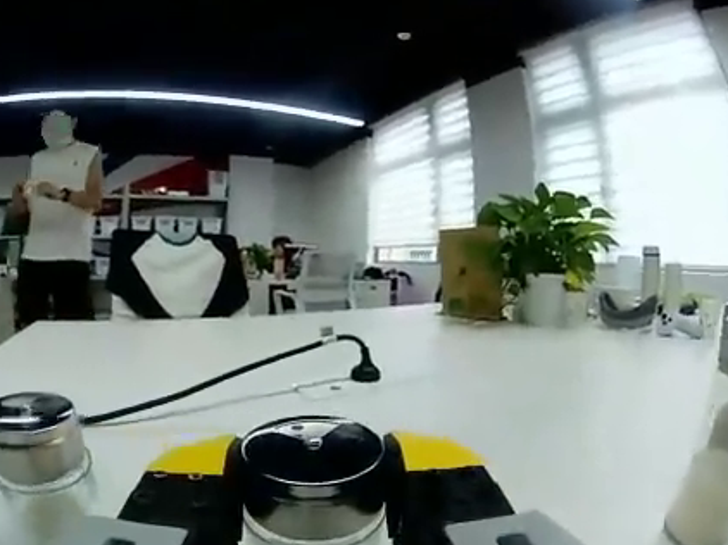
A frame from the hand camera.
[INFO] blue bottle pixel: Not in this picture
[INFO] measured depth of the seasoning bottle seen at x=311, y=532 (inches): 3.3
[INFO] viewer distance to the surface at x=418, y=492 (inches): 2.7
